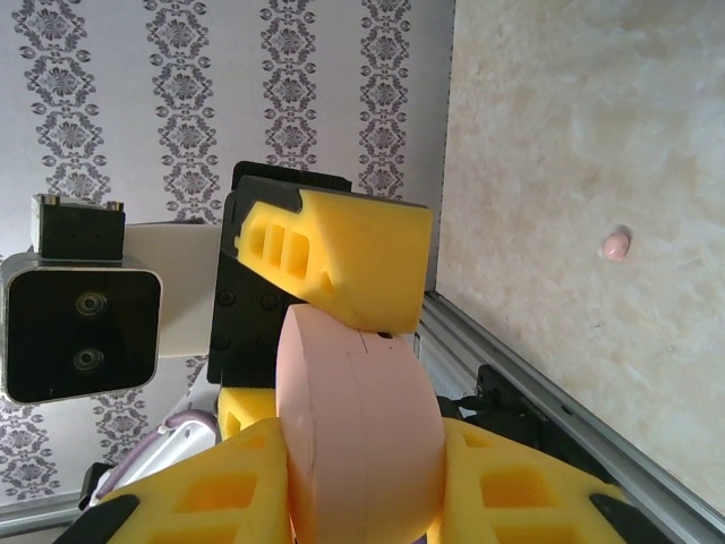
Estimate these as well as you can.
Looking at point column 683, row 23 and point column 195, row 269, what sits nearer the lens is point column 195, row 269.
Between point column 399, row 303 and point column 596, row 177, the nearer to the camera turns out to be point column 399, row 303.
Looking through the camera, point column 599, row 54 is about 13.7 inches away.
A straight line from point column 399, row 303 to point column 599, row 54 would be 14.2 inches long.
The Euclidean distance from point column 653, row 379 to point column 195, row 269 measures 12.9 inches.
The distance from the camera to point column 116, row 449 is 27.2 inches.
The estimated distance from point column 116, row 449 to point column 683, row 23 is 33.1 inches.
